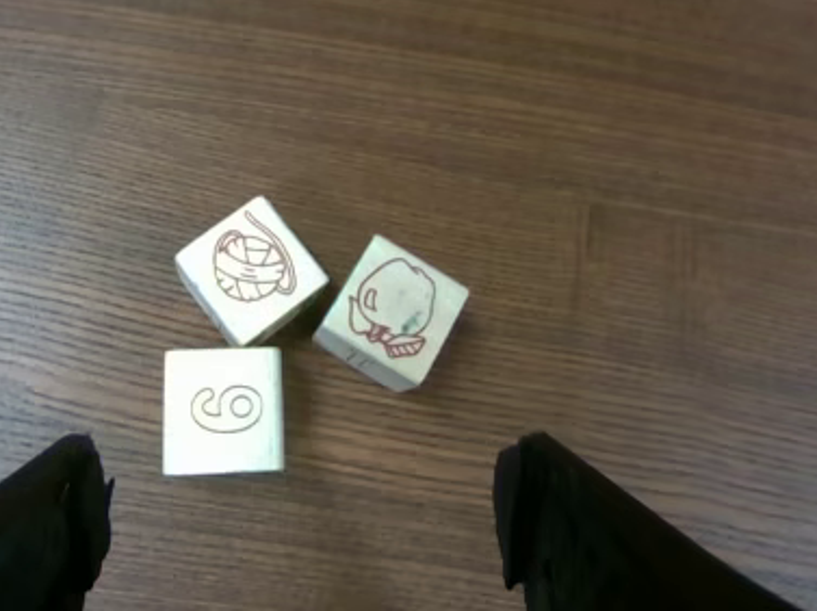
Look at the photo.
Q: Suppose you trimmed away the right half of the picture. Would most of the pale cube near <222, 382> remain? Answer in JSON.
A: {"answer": "yes"}
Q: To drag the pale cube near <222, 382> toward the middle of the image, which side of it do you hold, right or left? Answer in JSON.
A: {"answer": "right"}
